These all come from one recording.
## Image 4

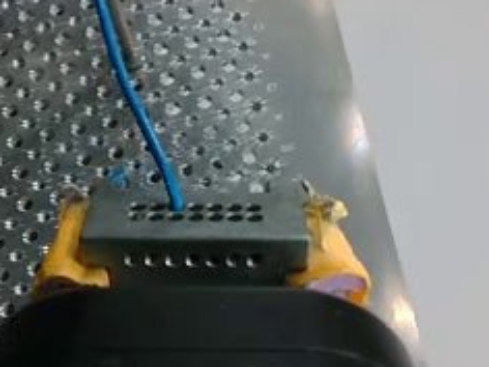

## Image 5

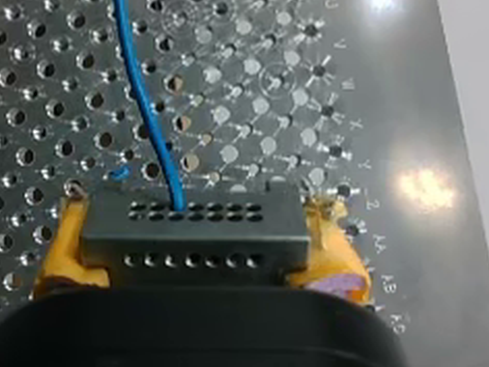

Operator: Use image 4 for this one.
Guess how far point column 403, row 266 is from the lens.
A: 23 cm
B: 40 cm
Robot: B
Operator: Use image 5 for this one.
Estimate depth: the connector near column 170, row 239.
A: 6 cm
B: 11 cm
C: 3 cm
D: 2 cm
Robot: B
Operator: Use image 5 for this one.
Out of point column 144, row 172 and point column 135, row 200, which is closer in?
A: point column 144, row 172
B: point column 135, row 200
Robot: B
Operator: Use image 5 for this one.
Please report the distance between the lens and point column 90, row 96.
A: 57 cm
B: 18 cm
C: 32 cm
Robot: C
